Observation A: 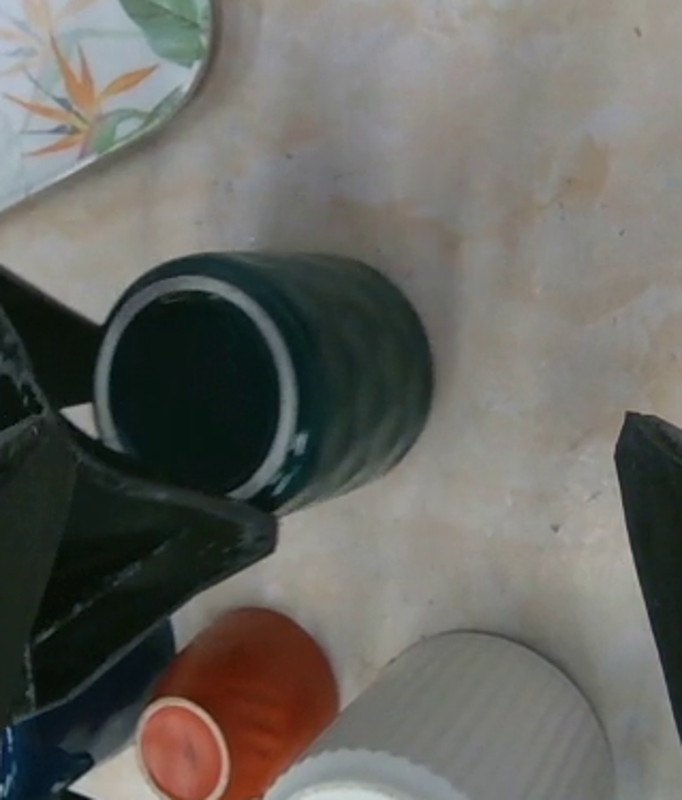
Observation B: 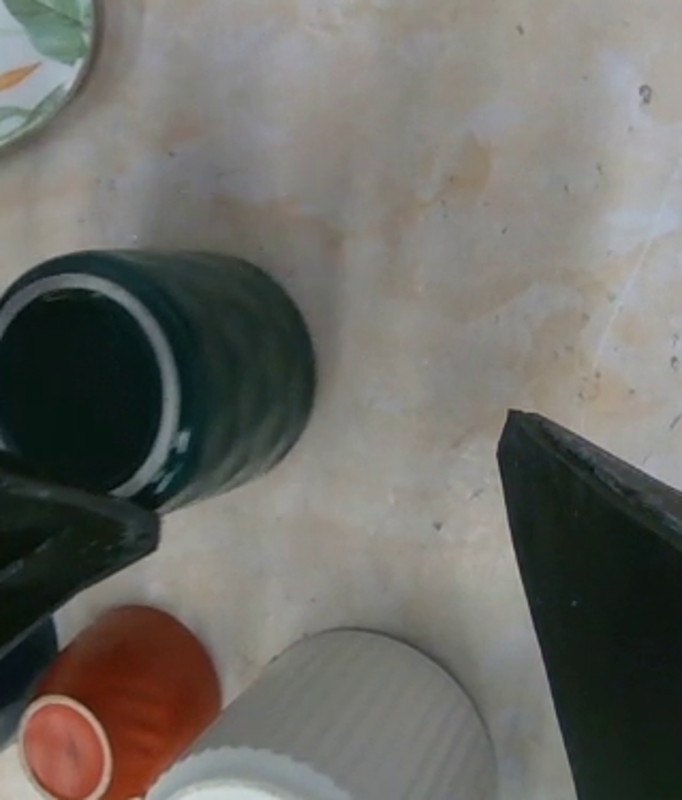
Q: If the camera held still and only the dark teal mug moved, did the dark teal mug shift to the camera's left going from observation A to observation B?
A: yes
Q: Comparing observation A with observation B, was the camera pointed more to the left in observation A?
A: yes
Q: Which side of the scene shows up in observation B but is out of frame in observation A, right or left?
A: right
